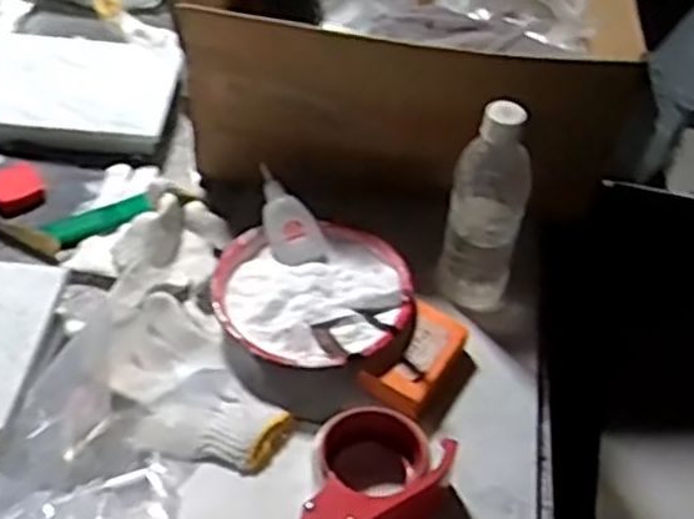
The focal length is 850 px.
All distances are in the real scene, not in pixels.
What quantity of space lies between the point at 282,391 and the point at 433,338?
0.445 ft

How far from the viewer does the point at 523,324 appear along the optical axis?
771 millimetres

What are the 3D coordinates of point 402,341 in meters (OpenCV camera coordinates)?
(0.047, 0.069, 0.712)

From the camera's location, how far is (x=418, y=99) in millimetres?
751

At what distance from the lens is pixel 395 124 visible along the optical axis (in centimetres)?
79.0

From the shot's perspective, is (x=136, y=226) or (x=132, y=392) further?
(x=136, y=226)

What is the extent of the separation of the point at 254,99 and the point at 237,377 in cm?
26.6

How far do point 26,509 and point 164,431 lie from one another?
159 millimetres

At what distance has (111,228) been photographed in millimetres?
853

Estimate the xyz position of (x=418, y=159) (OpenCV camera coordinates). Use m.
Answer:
(0.071, -0.098, 0.832)

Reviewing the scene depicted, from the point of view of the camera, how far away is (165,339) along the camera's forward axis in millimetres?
740

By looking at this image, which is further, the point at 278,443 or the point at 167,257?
the point at 167,257

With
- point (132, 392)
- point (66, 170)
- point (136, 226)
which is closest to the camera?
point (132, 392)

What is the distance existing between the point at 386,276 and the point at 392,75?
6.94 inches

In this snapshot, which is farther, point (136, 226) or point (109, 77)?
point (109, 77)

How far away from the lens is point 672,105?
172.1 cm

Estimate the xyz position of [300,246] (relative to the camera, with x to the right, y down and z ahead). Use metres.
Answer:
(-0.042, -0.012, 0.784)

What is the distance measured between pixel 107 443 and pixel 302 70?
359 mm

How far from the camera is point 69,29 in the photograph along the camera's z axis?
1.058m

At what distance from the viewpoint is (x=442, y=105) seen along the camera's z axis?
0.748m

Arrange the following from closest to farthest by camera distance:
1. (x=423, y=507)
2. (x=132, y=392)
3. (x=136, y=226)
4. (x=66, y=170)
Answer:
(x=423, y=507) → (x=132, y=392) → (x=136, y=226) → (x=66, y=170)

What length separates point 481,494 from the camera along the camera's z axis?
0.673 metres

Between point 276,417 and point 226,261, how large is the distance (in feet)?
0.534
